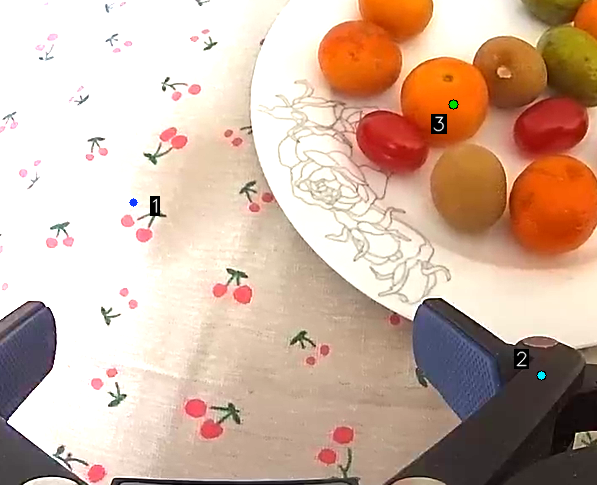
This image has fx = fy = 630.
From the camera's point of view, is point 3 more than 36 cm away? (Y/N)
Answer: N
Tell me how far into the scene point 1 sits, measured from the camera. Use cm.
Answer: 23.3
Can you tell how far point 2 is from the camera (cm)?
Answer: 9.0
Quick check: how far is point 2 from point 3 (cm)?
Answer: 14.4
